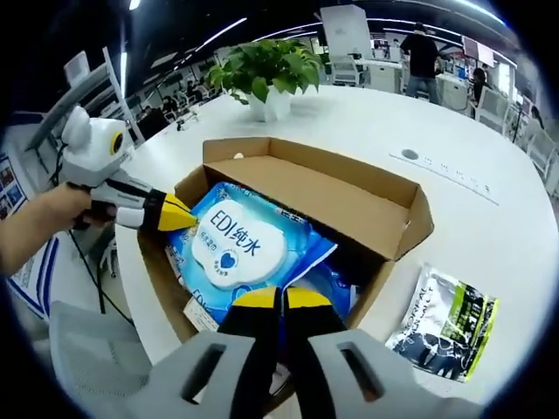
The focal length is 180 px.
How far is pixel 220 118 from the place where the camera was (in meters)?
0.812

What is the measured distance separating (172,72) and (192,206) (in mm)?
7011

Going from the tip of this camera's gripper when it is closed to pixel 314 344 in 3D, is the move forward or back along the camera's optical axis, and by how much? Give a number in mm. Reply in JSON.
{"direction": "back", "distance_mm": 76}

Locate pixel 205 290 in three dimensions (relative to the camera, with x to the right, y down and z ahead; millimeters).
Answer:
(-66, 74, 141)

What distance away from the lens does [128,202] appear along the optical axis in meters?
0.144

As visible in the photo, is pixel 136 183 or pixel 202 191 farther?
pixel 202 191

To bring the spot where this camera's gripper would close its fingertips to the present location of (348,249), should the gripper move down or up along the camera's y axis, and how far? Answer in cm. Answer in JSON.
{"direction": "up", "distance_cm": 2.0}

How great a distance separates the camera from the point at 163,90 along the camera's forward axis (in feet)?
14.609

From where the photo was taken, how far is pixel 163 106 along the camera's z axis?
435.1 cm

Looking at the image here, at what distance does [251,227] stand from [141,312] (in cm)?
26.8

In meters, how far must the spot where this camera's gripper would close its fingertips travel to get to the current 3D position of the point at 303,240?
0.032

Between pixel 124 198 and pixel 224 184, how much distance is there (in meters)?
0.123

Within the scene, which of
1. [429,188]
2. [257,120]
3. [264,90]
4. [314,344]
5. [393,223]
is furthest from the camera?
[257,120]

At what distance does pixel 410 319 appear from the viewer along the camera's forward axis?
0.134 meters

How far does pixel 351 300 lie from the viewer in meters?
0.137

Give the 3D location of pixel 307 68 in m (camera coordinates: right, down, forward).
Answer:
(0.083, -0.413, 0.434)

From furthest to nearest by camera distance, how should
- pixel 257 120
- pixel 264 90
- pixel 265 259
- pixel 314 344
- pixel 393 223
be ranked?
1. pixel 257 120
2. pixel 264 90
3. pixel 393 223
4. pixel 265 259
5. pixel 314 344

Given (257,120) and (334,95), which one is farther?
(334,95)

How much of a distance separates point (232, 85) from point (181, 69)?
21.882 ft

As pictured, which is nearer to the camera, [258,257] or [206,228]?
[258,257]

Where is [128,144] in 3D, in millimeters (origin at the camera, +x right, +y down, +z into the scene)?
(-1710, -700, 1469)

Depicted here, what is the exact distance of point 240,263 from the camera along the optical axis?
14.2cm

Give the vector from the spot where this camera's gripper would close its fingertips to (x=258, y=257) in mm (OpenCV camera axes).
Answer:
(-28, -15, 13)

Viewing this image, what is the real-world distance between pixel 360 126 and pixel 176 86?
22.607ft

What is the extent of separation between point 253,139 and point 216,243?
245mm

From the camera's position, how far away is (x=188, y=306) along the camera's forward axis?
14.5cm

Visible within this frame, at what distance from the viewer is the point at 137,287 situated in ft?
0.795
